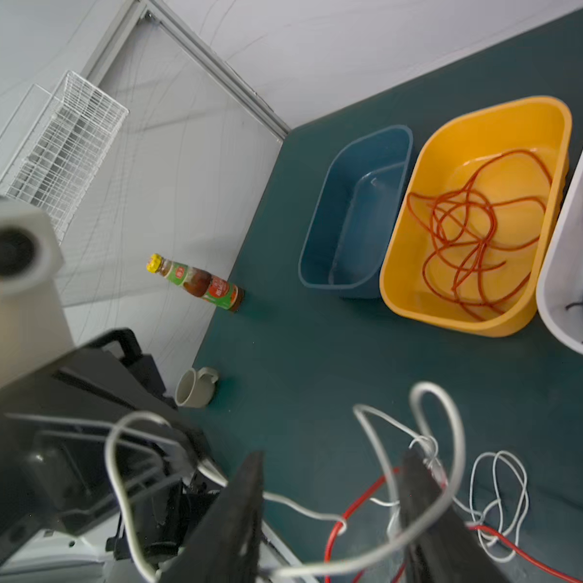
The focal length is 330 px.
the white bin near (555, 302) vs the glossy yellow bin near (396, 282) closer to fingers:
white bin
